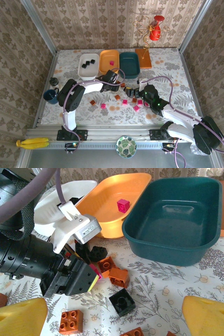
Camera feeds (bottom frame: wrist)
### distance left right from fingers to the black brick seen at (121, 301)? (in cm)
right: 1.4 cm

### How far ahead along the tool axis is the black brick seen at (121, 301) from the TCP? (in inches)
3.7 in

